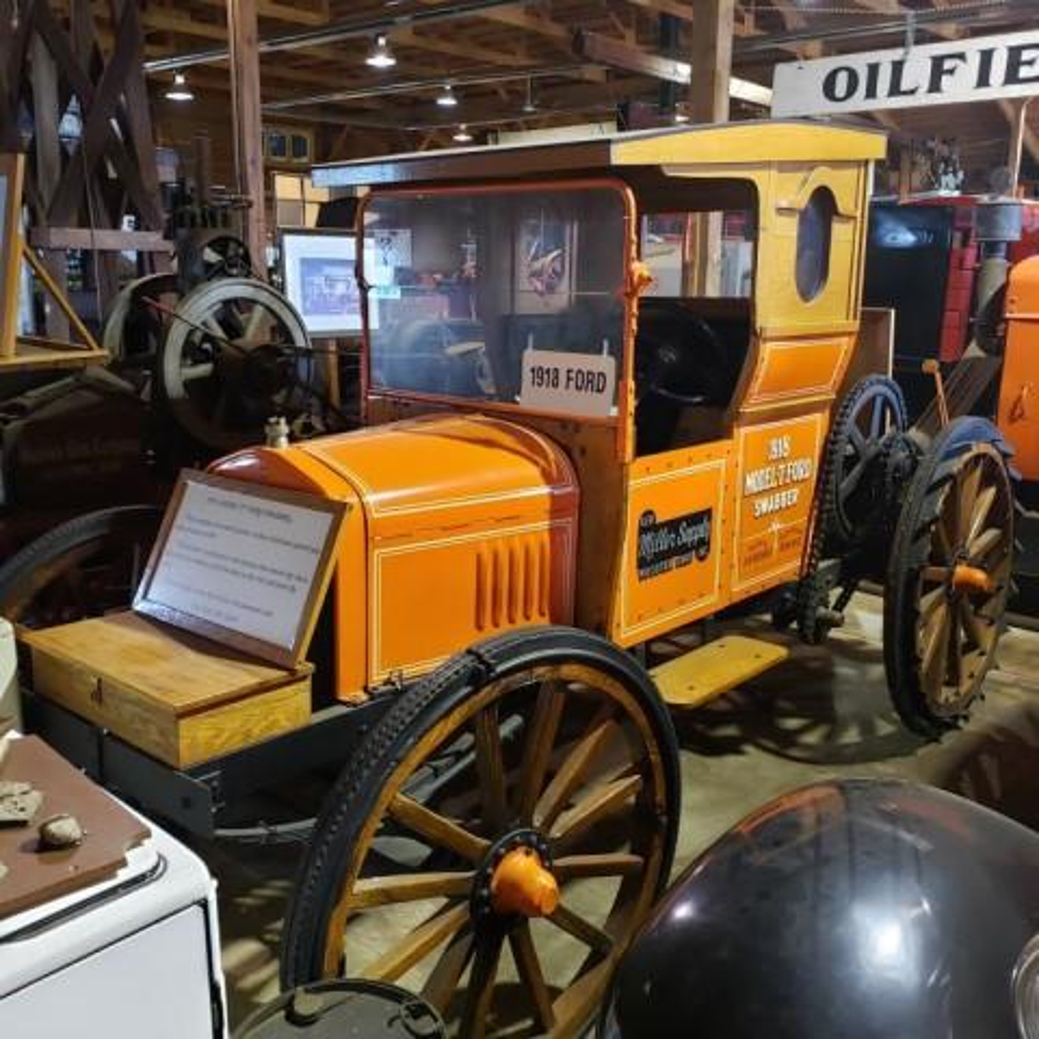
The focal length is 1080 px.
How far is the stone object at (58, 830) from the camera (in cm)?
132.9
